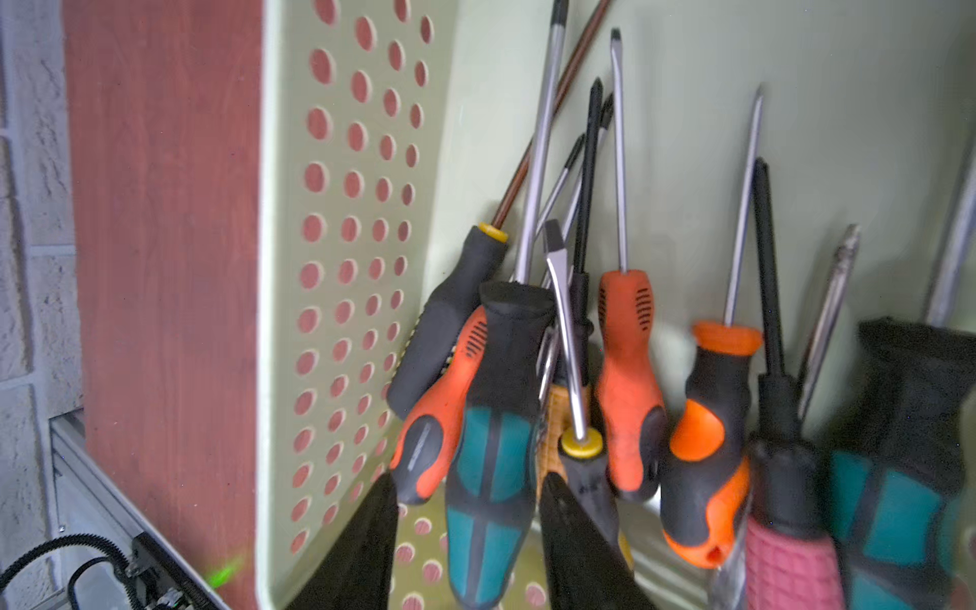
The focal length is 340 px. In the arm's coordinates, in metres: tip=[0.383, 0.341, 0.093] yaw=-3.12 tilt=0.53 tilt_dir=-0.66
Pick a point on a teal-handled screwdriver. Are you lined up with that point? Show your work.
Teal-handled screwdriver: pixel (491, 476)
Where the gripper would land: (486, 459)
Error right in the image: about 0.002 m
Error up in the image: about -0.004 m
Image right, in the arm's axes = (cos(yaw), sin(yaw)) = (cos(-3.12), sin(-3.12)) = (-1.000, -0.022)
Image up, in the arm's axes = (-sin(yaw), cos(yaw)) = (0.022, -1.000)
Move = error right * image right + error up * image up = 0.002 * (-1.000, -0.022) + (-0.004) * (0.022, -1.000) = (-0.002, 0.004) m
New position = tip + move = (0.383, 0.341) + (-0.002, 0.004) = (0.381, 0.345) m
Distance to move = sqrt((-0.002)^2 + 0.004^2) = 0.004 m
Lined up (within 0.02 m)? 0.004 < 0.02, so yes
